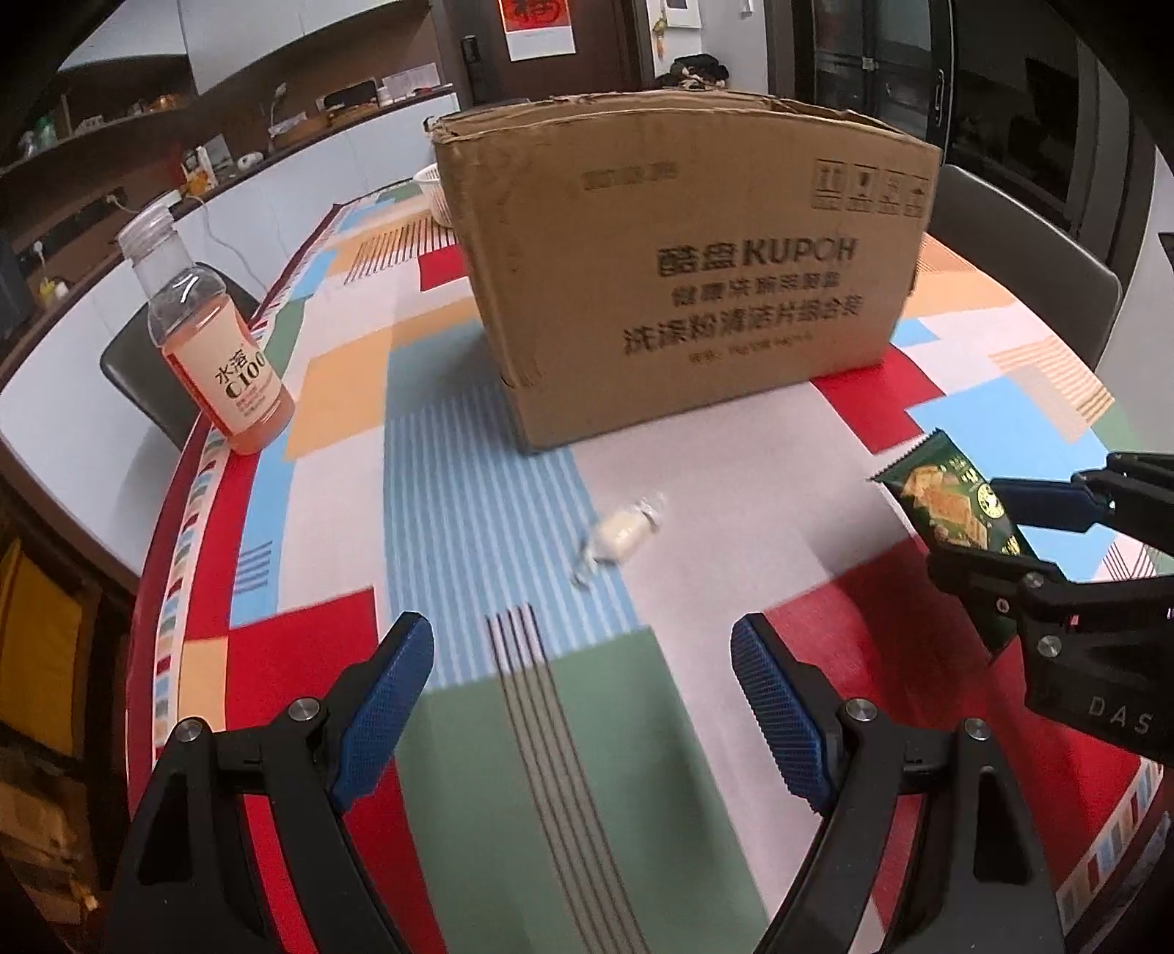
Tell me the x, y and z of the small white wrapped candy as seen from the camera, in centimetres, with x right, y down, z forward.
(1.6, 1.4, 18.4)
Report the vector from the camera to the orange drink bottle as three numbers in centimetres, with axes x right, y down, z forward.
(-23.8, -9.4, 20.9)
